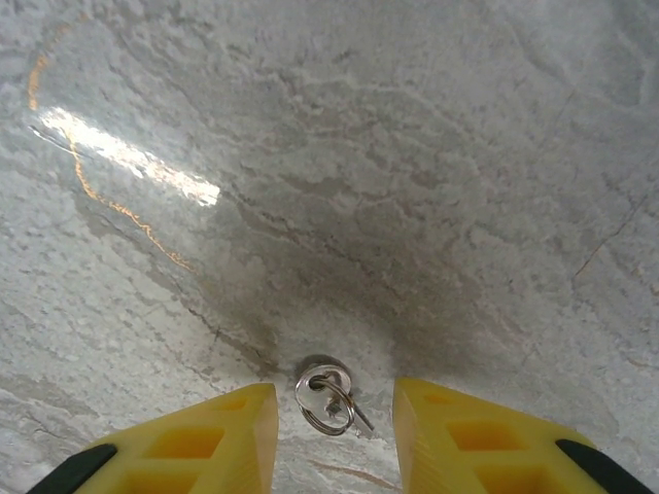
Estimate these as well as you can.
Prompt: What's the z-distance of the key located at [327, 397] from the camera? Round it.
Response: about 10 centimetres

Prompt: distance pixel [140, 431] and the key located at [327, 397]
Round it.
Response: about 5 centimetres

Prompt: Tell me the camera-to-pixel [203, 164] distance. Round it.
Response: about 8 centimetres

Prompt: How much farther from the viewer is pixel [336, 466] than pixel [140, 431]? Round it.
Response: about 5 centimetres

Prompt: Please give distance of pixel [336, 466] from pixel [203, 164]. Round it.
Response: about 9 centimetres

